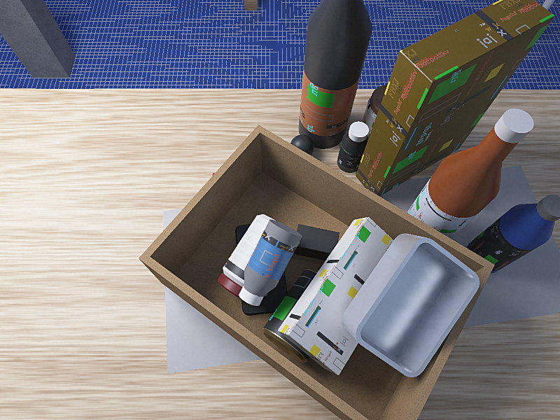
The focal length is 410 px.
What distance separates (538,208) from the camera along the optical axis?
50.7 cm

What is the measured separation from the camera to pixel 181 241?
59.4cm

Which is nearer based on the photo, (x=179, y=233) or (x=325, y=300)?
(x=325, y=300)

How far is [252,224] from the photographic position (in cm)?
59.2

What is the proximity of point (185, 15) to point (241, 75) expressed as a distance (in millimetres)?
407

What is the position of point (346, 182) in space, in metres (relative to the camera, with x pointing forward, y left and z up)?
(0.584, -0.093, 0.039)

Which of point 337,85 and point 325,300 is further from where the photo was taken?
point 337,85

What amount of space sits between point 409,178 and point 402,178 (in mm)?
30

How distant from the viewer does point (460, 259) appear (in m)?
0.56

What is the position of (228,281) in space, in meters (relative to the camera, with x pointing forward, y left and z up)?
(0.565, 0.070, -0.098)

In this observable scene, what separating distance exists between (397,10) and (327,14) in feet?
4.78

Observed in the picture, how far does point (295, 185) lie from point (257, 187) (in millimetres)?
70

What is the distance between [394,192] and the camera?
71.4 centimetres

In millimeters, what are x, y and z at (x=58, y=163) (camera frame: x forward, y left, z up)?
(731, 392, 82)

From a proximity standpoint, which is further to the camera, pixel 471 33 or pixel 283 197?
pixel 283 197

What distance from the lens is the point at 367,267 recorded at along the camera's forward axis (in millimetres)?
545

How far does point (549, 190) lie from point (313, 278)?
47.3cm

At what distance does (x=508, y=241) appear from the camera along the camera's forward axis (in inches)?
21.93

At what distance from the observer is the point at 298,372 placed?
477 mm

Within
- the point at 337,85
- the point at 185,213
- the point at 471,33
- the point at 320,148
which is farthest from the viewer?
the point at 320,148

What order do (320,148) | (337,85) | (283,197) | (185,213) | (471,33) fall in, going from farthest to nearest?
(320,148) > (283,197) > (337,85) > (185,213) > (471,33)

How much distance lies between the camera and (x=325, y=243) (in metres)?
0.63

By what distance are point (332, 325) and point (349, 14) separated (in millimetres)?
388
